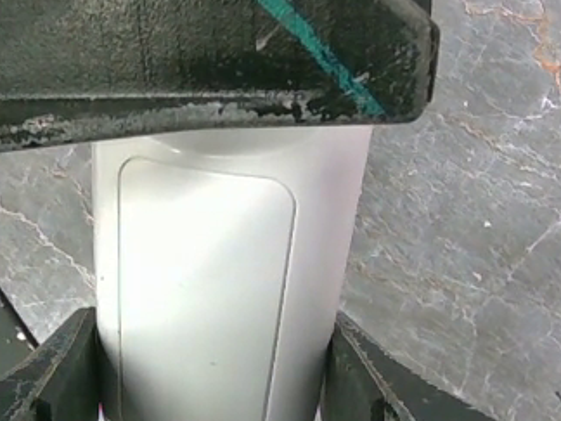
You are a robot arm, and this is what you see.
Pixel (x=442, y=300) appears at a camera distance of 336 millimetres.
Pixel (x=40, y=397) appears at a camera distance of 91 millimetres.
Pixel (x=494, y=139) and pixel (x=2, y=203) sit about 266 millimetres from each other.
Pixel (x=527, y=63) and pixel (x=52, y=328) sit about 282 millimetres from each other.
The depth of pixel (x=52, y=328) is 351 millimetres.
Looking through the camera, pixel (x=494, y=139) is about 351 millimetres away.
